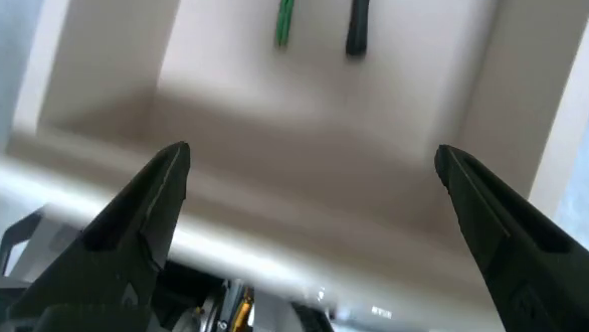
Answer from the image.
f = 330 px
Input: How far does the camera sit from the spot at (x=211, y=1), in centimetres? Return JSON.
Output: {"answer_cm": 36.0}
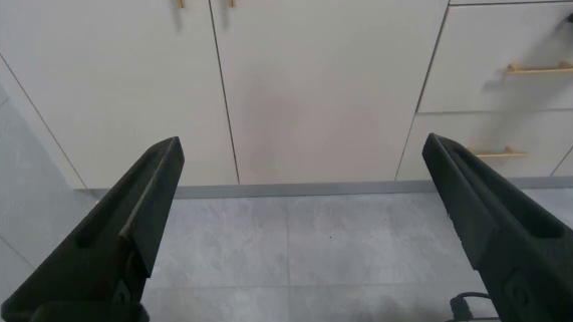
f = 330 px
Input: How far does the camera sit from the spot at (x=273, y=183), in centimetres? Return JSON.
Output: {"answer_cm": 85.0}
